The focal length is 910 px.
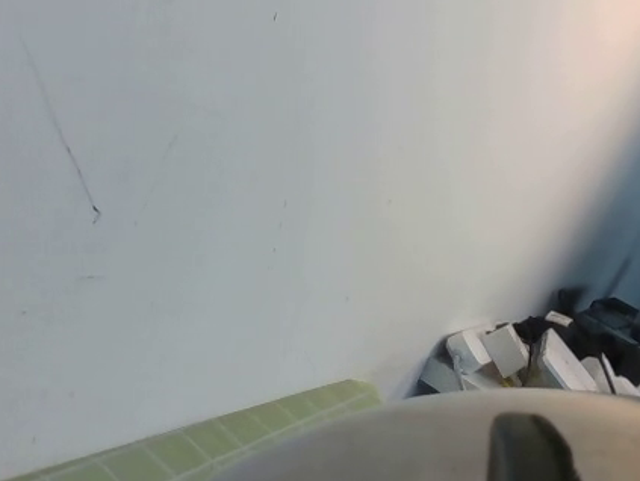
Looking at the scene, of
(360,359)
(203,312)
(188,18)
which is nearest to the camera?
(188,18)

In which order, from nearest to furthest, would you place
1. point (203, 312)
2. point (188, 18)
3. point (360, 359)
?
point (188, 18)
point (203, 312)
point (360, 359)

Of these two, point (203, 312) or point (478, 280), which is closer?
point (203, 312)

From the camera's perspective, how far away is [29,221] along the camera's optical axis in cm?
45.8

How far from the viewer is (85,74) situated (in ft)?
1.42

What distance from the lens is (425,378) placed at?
1099mm

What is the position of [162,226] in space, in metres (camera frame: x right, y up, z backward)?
(-0.093, 0.009, -0.542)

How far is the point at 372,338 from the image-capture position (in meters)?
0.89

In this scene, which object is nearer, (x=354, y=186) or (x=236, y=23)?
(x=236, y=23)

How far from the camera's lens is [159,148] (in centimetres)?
50.0

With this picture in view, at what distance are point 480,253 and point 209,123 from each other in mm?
520

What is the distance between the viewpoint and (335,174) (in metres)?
0.66

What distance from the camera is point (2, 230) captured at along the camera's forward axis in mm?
448

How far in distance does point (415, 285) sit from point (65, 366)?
420mm

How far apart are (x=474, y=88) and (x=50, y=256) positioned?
1.295ft

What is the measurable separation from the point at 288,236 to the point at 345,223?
0.07 m

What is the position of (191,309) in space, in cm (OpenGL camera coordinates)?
(-8.7, -4.7, -61.9)

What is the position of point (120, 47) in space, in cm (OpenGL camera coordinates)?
(-9.5, 9.2, -44.0)

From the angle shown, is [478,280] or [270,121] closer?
[270,121]

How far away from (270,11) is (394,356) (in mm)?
529

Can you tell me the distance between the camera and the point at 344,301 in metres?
0.80

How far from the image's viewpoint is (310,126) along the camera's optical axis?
1.966 feet

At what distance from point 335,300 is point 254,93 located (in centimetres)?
28.9
